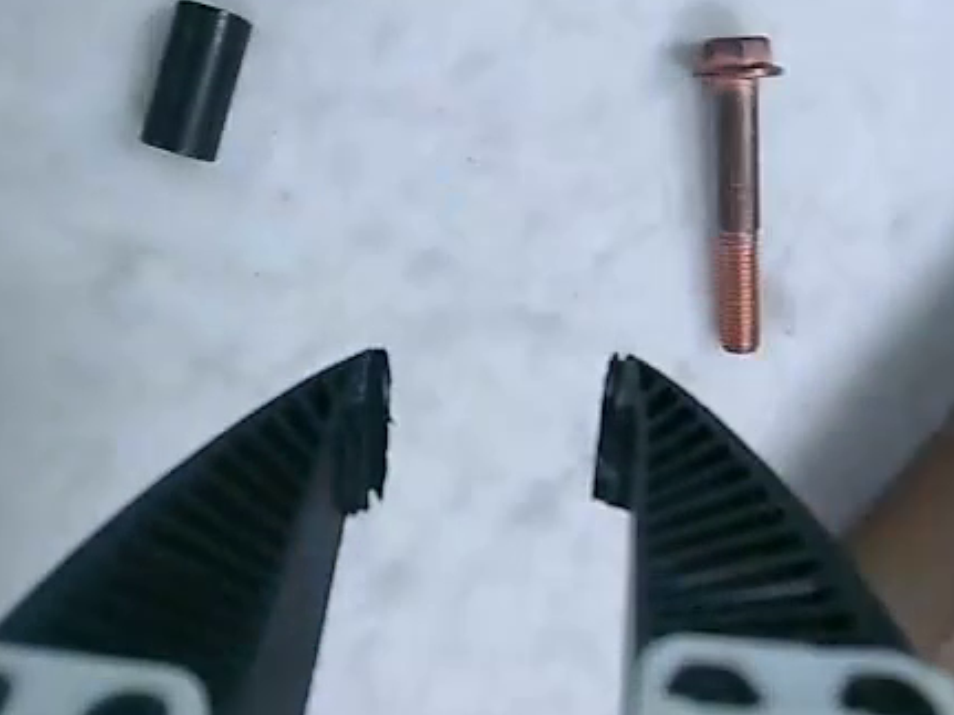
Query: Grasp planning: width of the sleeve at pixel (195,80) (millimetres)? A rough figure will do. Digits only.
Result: 16
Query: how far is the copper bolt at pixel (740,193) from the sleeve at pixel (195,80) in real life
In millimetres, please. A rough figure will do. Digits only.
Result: 122
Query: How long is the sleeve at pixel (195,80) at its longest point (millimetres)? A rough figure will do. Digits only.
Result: 32
